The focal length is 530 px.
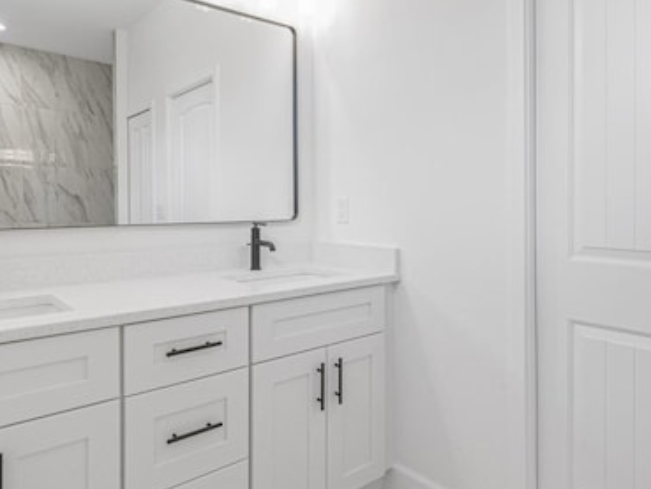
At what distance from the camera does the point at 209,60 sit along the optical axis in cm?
212

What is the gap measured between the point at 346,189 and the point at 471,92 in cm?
72

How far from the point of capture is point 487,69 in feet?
5.63

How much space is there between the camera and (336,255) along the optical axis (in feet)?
7.63

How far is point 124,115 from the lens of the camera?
6.31 ft

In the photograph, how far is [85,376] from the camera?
1.37m

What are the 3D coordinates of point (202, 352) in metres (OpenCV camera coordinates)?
(-0.35, 0.30, 1.56)

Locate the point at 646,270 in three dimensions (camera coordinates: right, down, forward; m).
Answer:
(0.88, 0.07, 1.43)

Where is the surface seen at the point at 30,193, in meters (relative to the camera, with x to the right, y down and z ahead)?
(-0.96, -0.17, 1.77)

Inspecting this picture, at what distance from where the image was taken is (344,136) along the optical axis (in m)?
2.29

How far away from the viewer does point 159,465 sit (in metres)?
1.51

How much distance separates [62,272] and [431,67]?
1471mm

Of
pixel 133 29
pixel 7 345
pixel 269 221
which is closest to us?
pixel 7 345

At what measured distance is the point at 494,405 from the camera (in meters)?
1.80

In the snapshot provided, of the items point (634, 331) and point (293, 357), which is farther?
point (293, 357)

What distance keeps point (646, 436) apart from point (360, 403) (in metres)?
0.92

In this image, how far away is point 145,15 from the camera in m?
1.94

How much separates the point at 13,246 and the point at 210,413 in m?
0.84

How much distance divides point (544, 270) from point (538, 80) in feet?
1.98

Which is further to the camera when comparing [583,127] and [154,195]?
[154,195]

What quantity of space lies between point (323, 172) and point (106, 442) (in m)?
1.41

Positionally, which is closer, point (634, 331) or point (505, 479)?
point (634, 331)

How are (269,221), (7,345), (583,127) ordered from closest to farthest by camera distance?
(7,345)
(583,127)
(269,221)
